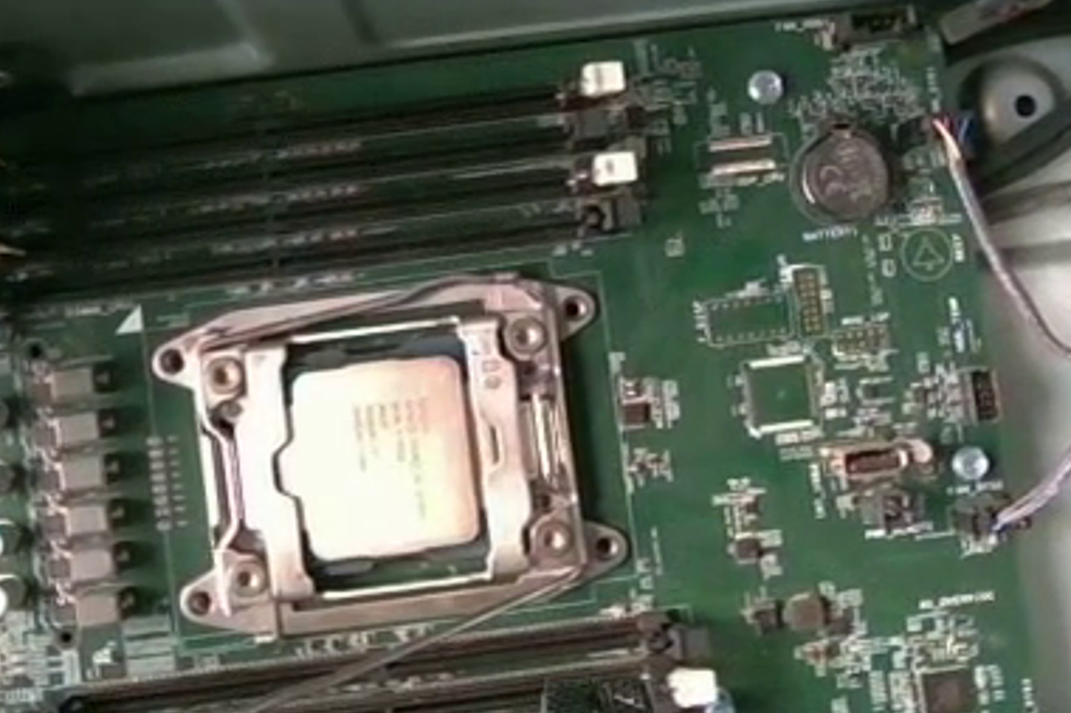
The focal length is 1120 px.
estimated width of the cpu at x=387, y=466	1.8 inches
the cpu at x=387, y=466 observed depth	9.9 inches
